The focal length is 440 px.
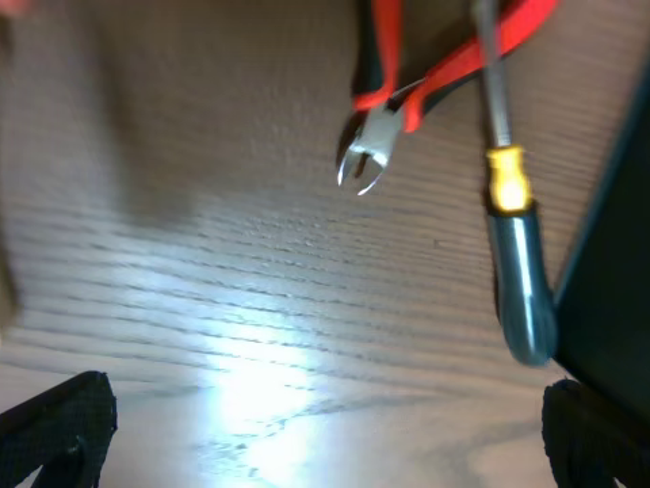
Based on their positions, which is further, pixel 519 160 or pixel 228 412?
pixel 228 412

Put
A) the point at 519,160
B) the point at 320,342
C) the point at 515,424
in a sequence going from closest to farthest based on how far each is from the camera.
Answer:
the point at 519,160 < the point at 320,342 < the point at 515,424

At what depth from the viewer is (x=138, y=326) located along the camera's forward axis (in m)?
0.17

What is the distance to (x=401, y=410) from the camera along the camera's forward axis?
0.663 ft

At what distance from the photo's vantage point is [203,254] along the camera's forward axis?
161 millimetres

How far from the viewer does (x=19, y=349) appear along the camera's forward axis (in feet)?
0.52

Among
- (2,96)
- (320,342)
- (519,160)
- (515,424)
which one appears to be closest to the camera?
(2,96)

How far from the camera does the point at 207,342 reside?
0.566 feet

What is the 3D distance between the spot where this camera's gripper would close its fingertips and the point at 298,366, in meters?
0.09

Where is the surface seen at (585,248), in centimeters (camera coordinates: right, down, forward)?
(11.2, 0.2, 18.6)

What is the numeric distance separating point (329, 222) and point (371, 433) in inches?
4.11

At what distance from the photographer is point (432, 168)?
169 millimetres

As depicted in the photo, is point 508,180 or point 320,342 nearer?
point 508,180

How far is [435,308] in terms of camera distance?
188 mm

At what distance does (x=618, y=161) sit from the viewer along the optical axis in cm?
17.7

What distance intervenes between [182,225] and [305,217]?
0.04 metres

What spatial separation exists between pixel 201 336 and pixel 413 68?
5.01 inches

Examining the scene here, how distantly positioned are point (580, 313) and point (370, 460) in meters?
0.12

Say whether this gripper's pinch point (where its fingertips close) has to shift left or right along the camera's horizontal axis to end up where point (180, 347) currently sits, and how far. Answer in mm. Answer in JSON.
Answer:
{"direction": "left", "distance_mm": 56}

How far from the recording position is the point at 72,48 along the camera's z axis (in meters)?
0.14

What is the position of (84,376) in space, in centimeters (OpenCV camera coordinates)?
(-4.8, 2.7, 8.9)

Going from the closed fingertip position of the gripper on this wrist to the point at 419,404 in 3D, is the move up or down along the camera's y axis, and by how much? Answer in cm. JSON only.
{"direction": "down", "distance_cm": 4.1}

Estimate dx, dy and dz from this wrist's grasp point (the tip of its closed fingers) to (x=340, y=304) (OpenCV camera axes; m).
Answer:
(0.006, -0.010, 0.083)

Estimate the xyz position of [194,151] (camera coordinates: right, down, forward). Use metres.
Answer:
(-0.044, -0.031, 0.150)

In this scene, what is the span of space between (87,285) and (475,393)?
0.571 feet

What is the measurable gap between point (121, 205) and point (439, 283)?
12.6 cm
